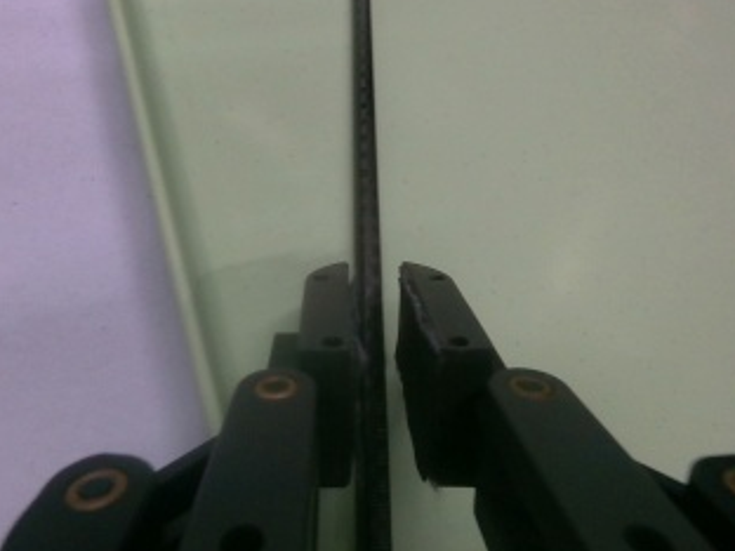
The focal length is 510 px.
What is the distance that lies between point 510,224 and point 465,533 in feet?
0.251

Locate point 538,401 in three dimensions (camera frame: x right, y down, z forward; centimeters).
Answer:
(2.1, 1.6, 6.6)

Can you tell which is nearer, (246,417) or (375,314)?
(246,417)

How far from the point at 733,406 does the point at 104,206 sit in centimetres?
17.1

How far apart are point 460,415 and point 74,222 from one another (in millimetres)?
86

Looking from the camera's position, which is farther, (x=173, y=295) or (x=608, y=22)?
(x=608, y=22)

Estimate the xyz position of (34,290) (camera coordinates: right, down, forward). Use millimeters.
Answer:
(-66, 3, 96)

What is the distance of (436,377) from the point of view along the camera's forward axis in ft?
0.243

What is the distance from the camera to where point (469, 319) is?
3.20 inches

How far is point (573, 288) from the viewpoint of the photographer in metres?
0.141

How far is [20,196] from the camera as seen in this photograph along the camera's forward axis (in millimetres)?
100

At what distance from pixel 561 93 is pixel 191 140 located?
0.379 ft

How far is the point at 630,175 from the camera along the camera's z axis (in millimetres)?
164

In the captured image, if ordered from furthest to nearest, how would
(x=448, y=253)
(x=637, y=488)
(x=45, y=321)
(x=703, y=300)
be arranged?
(x=703, y=300) → (x=448, y=253) → (x=45, y=321) → (x=637, y=488)

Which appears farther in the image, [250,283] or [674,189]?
[674,189]

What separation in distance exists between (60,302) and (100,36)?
0.221 feet

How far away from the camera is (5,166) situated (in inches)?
3.97

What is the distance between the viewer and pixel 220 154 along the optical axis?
4.55 inches

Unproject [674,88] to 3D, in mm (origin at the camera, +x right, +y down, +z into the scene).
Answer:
(106, -65, 186)

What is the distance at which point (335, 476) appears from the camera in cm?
7.3

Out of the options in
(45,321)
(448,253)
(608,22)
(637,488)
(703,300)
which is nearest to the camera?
(637,488)

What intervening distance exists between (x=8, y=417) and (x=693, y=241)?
18.6 centimetres

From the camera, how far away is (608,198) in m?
0.157
